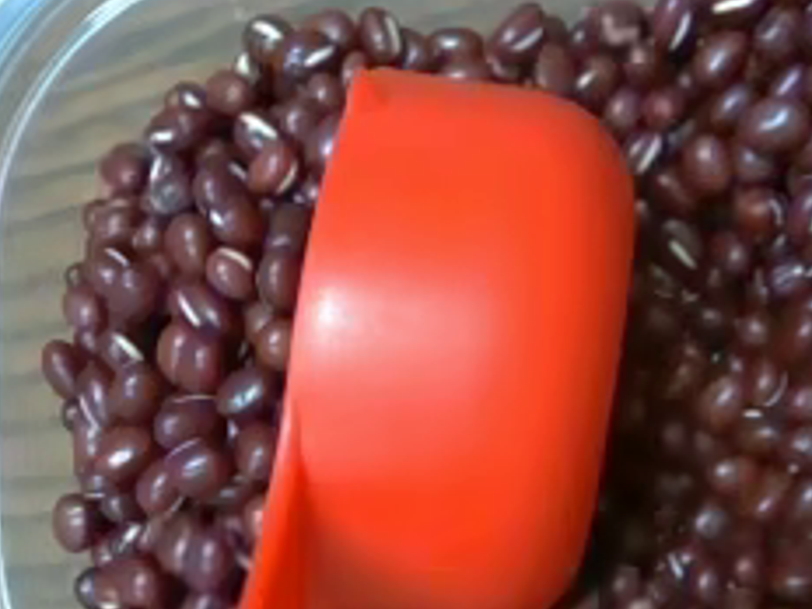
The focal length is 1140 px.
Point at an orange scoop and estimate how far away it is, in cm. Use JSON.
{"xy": [460, 316], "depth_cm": 10.0}
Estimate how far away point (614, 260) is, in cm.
10.6
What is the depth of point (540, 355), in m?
0.101
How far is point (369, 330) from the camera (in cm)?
10.1
